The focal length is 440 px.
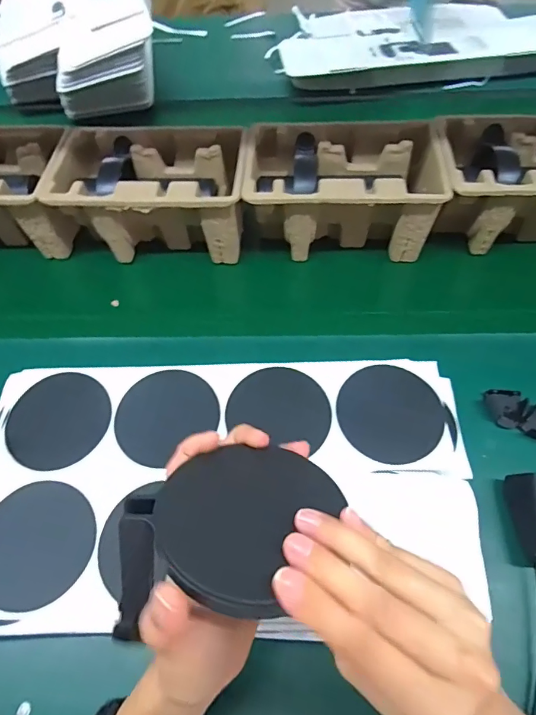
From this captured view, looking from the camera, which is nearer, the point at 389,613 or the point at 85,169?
the point at 389,613

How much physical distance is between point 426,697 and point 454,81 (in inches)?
35.64

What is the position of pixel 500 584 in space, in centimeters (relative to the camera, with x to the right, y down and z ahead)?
(20.0, 19.6, 38.2)

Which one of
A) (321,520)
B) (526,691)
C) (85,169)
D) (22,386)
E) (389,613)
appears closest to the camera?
(389,613)

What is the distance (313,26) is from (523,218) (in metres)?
0.681

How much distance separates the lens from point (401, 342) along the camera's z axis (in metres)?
0.536

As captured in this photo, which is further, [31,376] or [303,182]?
[303,182]

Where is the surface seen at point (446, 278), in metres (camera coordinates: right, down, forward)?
(0.240, -0.106, 0.597)

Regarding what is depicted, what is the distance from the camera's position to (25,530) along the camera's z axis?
35.6cm

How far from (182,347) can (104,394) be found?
127 millimetres

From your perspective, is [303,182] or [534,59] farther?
[534,59]

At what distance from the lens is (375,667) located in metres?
0.172

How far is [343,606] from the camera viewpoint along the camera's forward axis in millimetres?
183

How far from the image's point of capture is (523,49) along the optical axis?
0.776m

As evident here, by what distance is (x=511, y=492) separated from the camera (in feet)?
1.282

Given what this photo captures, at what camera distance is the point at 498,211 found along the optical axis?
1.658ft

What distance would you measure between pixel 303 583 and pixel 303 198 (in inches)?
15.81

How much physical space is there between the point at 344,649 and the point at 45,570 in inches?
10.36

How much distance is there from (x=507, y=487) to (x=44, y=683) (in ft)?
1.362

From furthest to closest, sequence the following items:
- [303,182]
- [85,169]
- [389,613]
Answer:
[85,169] → [303,182] → [389,613]

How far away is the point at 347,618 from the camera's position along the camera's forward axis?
0.180m

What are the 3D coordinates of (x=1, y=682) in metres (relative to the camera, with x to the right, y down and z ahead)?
(-0.205, 0.250, 0.341)

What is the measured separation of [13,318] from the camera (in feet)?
2.077
